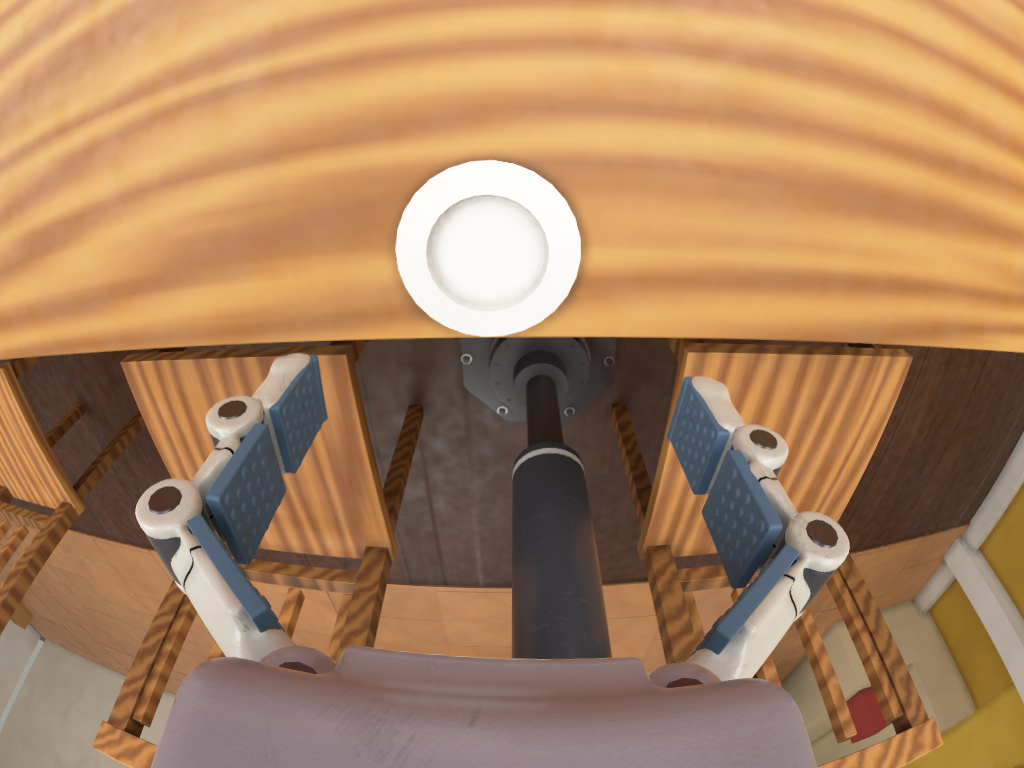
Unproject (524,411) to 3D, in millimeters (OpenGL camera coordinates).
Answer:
(29, -63, -1099)

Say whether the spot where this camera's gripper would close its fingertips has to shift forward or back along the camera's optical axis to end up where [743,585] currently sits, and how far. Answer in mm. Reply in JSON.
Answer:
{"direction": "back", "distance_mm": 45}

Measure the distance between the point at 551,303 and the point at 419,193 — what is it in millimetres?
97

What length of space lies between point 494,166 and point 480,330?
0.097 metres

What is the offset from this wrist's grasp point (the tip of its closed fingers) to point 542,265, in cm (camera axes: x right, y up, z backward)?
(2.1, 7.0, -12.6)

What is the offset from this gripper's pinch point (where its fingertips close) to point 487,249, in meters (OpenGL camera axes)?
(-0.010, 0.078, -0.121)

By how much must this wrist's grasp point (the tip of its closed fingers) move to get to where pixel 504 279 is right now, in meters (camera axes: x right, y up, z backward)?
(-0.001, 0.063, -0.131)

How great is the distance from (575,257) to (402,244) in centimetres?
9.7

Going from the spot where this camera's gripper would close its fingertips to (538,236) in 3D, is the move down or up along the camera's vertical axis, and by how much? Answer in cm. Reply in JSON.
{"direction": "up", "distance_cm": 8.5}

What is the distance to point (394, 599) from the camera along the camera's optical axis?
1.687m

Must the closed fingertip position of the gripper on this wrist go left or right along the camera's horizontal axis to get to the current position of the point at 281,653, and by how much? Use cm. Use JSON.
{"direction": "left", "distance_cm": 3.0}

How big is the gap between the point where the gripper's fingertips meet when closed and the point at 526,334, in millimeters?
155

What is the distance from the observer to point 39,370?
3.835ft

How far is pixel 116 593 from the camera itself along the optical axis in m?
1.932

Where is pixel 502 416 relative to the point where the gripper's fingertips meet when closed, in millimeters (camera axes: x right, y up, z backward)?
(-20, -77, -1045)

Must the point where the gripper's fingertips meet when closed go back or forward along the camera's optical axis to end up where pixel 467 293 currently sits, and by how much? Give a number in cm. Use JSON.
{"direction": "forward", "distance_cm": 13.5}

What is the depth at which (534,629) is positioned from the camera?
481mm

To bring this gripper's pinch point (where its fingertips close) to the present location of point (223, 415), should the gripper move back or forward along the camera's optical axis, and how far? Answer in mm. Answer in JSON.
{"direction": "back", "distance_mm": 39}

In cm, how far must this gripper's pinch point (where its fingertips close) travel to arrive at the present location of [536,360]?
84.3

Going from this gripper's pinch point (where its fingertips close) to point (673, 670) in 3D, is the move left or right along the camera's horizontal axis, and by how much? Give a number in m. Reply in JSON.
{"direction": "right", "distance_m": 0.027}
